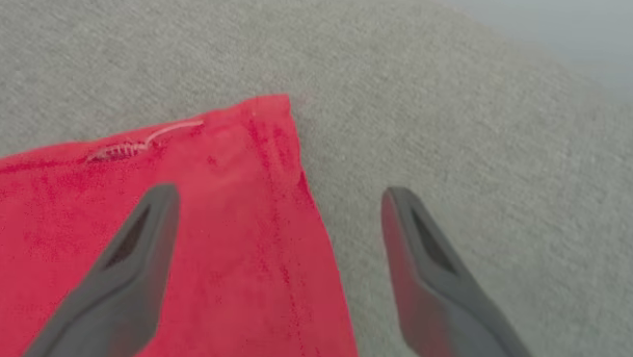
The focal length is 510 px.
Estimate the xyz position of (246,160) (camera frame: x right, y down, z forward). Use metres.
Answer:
(-0.027, -0.007, 0.199)

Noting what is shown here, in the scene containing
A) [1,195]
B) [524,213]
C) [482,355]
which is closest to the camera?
[482,355]

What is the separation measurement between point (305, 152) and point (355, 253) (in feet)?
0.142

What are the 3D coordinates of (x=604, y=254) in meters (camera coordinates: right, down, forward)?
(0.109, 0.028, 0.210)

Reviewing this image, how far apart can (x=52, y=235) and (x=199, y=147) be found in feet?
0.201

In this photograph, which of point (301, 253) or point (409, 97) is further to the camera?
point (409, 97)

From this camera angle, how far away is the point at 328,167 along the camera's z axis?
0.205m

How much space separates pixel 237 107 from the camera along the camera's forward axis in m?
0.209

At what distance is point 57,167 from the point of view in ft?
0.623

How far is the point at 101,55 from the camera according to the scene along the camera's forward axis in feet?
0.694

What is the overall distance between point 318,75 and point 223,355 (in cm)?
11.7

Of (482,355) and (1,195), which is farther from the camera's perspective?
(1,195)

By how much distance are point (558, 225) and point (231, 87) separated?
0.140m

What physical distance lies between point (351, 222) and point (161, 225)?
0.365 ft

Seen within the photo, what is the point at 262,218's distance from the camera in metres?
0.192

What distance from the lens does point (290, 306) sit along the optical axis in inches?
7.19

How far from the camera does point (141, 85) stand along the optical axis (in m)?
0.208

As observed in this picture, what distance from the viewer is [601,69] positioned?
15.08 inches

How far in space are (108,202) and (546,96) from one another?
0.634 feet

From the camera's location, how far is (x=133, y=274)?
8.4 centimetres

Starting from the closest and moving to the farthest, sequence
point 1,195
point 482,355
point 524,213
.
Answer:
point 482,355, point 1,195, point 524,213

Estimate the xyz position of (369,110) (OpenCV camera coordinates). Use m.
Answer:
(0.022, -0.028, 0.219)

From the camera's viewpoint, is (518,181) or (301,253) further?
(518,181)
